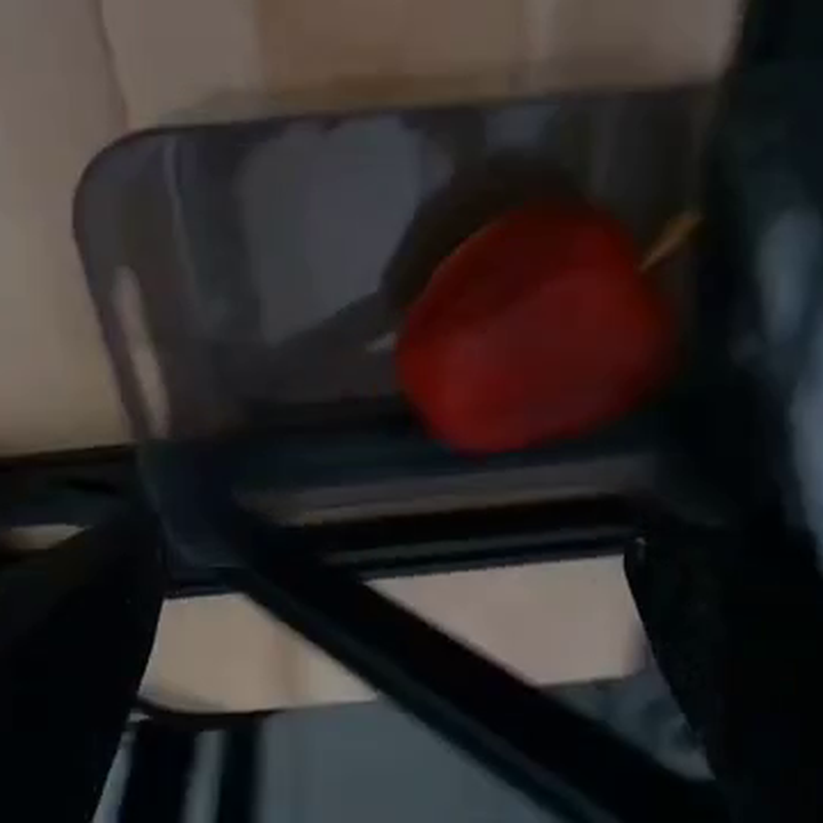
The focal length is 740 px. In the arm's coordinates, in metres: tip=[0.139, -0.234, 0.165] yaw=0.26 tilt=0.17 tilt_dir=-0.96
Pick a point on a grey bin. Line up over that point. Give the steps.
Grey bin: at (273, 252)
Spot straight below the gripper: (346, 232)
Gap right in the picture ≈ -0.026 m
Gap up in the picture ≈ -0.007 m
Picture right, in the arm's axes = (cos(yaw), sin(yaw)) = (cos(0.26), sin(0.26)) = (0.966, 0.257)
Picture up, in the arm's axes = (-sin(yaw), cos(yaw)) = (-0.257, 0.966)
Move = gap right × picture right + gap up × picture up = -0.026 × (0.966, 0.257) + (-0.007) × (-0.257, 0.966) = (-0.023, -0.013) m
New position = tip + move = (0.139, -0.234) + (-0.023, -0.013) = (0.116, -0.247) m
Distance to move = √((-0.023)² + (-0.013)²) = 0.026 m
Lined up already (within 0.02 m)? 0.026 ≥ 0.02, so no
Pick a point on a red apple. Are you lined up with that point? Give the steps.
Red apple: at (538, 321)
Spot straight below the gripper: (346, 232)
Gap right in the picture ≈ 0.053 m
Gap up in the picture ≈ -0.011 m
Picture right, in the arm's axes = (cos(yaw), sin(yaw)) = (cos(0.26), sin(0.26)) = (0.966, 0.257)
Picture up, in the arm's axes = (-sin(yaw), cos(yaw)) = (-0.257, 0.966)
Move = gap right × picture right + gap up × picture up = 0.053 × (0.966, 0.257) + (-0.011) × (-0.257, 0.966) = (0.054, 0.003) m
New position = tip + move = (0.139, -0.234) + (0.054, 0.003) = (0.193, -0.231) m
Distance to move = √(0.054² + 0.003²) = 0.054 m
Lined up (within 0.02 m)? 0.054 ≥ 0.02, so no
